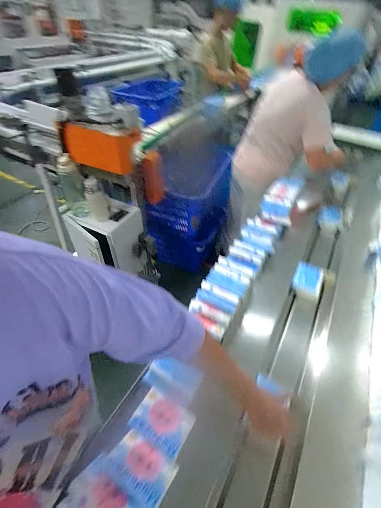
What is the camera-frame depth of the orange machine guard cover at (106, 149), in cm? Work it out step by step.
Edges: (63, 130), (140, 138)
True span parallel to the image plane ≈ 34.0 cm
Apparent span = √((140 - 63)² + (138 - 130)²) = 77 px
Focal length ≈ 260 px
Depth = focal length × true span / apparent span = 260 × 34.0 / 77 = 114.8 cm
